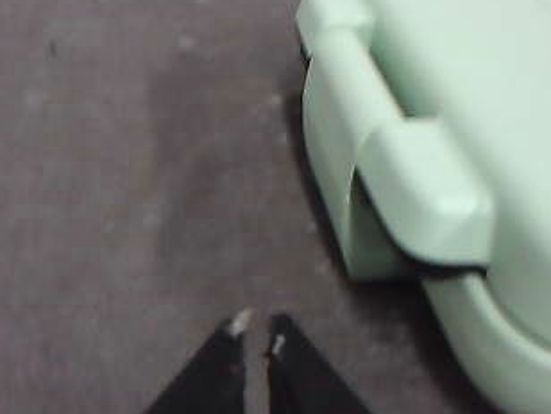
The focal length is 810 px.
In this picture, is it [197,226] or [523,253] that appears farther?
[197,226]

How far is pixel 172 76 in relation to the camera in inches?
17.09

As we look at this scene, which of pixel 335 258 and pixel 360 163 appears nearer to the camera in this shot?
pixel 360 163

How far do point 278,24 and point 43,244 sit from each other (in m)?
0.24

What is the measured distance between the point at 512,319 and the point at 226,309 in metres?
0.11

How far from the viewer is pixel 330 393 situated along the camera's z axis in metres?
0.10

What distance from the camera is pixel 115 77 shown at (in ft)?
1.40

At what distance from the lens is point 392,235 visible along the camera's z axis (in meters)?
0.25

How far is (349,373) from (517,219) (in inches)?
3.47

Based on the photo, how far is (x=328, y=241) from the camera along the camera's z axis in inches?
13.26

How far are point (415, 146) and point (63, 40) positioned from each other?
0.27 m

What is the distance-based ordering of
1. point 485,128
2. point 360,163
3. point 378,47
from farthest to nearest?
1. point 378,47
2. point 360,163
3. point 485,128

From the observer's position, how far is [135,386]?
0.877 feet

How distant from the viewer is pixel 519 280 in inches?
8.80

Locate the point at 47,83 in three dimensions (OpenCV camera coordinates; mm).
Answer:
(-118, -64, 413)

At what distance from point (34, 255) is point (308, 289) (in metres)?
0.10

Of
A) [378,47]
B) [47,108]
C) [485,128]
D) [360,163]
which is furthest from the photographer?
[47,108]

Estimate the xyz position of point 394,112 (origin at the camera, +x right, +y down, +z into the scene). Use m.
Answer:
(0.041, -0.033, 0.280)

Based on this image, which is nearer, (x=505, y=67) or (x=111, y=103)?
(x=505, y=67)

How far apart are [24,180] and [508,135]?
205mm

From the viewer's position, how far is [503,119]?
25.4 centimetres

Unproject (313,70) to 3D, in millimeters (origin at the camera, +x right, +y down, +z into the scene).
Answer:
(16, -56, 333)

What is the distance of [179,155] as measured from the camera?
375mm
